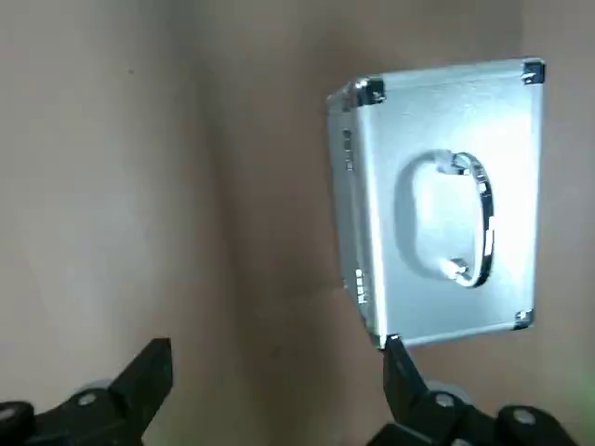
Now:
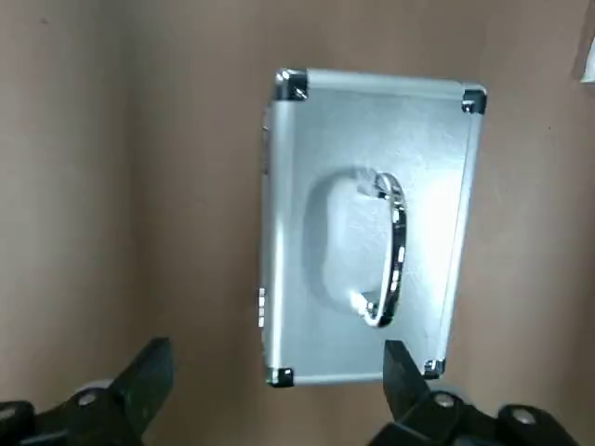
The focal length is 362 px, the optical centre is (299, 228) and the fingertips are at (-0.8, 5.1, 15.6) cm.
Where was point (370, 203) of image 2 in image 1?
[450, 180]
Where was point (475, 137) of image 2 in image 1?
[539, 106]
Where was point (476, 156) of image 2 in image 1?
[541, 122]
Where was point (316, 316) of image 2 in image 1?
[413, 285]
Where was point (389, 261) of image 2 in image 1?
[481, 228]
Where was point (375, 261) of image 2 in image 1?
[460, 230]
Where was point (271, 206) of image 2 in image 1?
[363, 197]
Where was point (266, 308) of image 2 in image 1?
[366, 285]
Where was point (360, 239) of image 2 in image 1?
[444, 213]
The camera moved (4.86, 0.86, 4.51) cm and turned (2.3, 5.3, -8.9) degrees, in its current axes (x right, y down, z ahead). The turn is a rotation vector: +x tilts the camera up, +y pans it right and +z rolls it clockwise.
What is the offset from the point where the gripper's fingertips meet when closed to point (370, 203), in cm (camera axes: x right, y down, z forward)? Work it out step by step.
Match in image 1: (450, 180)
Lens distortion: small
Without the rotation = (450, 180) rotated by (-2.3, -5.3, 8.9) degrees = (416, 217)
Parallax in x = 416 - 370 = 46 px
Pixels from centre = 416 - 299 = 117 px
Depth = (focal length × move right - pixels from centre × move ahead) / parallax = (362 × 4.86 - 117 × 4.51) / 46 = (1759.32 - 527.67) / 46 = 1231.65 / 46 = 26.8 cm
Right of the camera = (x - centre x) × depth / focal length = (370 - 299) × 26.8 / 362 = 5.3 cm
Down from the camera = (y - centre y) × depth / focal length = (203 - 228) × 26.8 / 362 = -1.9 cm
From the fingertips = (right, down, depth) - fingertips = (5.3, -1.9, 26.8) - (-0.8, 5.1, 15.6) = (6.1, -7.0, 11.2) cm
If I closed now, would that point be between the fingertips? no
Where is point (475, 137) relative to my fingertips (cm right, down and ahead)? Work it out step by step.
Match in image 1: (539, 106)
Lens distortion: small
Without the rotation = (539, 106) rotated by (-2.3, -5.3, 8.9) degrees = (505, 162)
Parallax in x = 505 - 475 = 30 px
Pixels from centre = 505 - 299 = 206 px
Depth = (focal length × move right - pixels from centre × move ahead) / parallax = (362 × 4.86 - 206 × 4.51) / 30 = (1759.32 - 929.06) / 30 = 830.26 / 30 = 27.7 cm
Right of the camera = (x - centre x) × depth / focal length = (475 - 299) × 27.7 / 362 = 13.5 cm
Down from the camera = (y - centre y) × depth / focal length = (137 - 228) × 27.7 / 362 = -7.0 cm
From the fingertips = (right, down, depth) - fingertips = (13.5, -7.0, 27.7) - (-0.8, 5.1, 15.6) = (14.3, -12.1, 12.1) cm
If I closed now, would that point be between the fingertips? no
